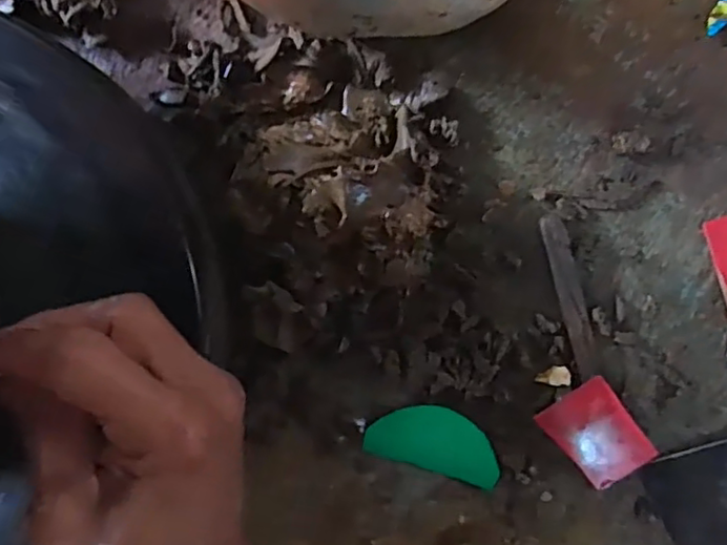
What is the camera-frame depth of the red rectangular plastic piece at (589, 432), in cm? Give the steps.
Edges: (566, 394), (626, 476)
Physical size across the view ≈ 6.2 cm
Apparent size = √((626 − 566)² + (476 − 394)²) = 102 px
Focal length ≈ 660 px
Distance from the camera = focal length × physical size / apparent size = 660 × 6.2 / 102 = 40.1 cm
